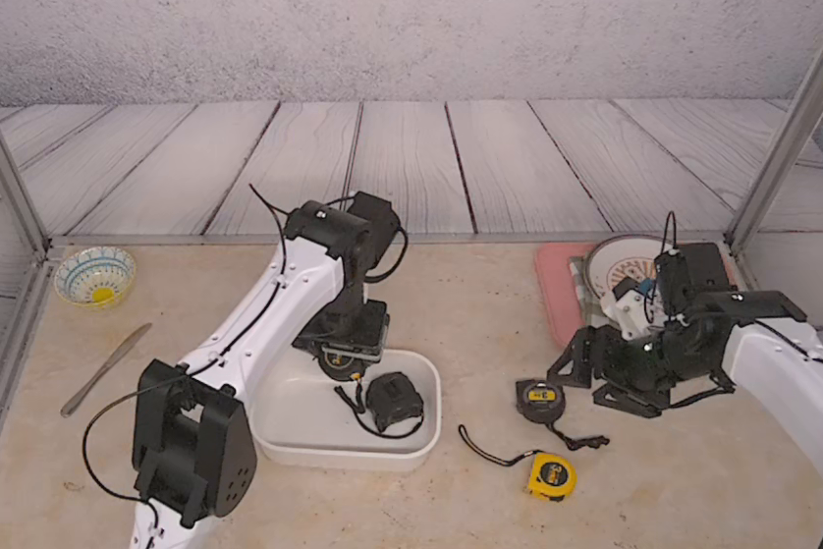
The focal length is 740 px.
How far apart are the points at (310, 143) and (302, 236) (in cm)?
47.0
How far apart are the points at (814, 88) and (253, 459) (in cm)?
93.7
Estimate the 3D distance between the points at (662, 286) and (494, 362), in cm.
36.2
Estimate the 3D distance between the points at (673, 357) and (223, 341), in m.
0.44
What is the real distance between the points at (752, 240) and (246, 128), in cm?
85.9
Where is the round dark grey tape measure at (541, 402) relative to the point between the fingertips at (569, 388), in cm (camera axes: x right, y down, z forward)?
-0.4, 3.3, 11.0
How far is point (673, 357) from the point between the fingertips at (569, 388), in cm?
16.7
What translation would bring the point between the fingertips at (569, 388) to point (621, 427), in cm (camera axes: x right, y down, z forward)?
10.7, 6.9, 12.2
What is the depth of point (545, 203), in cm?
122.6
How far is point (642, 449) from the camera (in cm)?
98.9
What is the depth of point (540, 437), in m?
0.99
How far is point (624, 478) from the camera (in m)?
0.95
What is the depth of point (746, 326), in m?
0.62
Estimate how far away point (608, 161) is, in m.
1.17
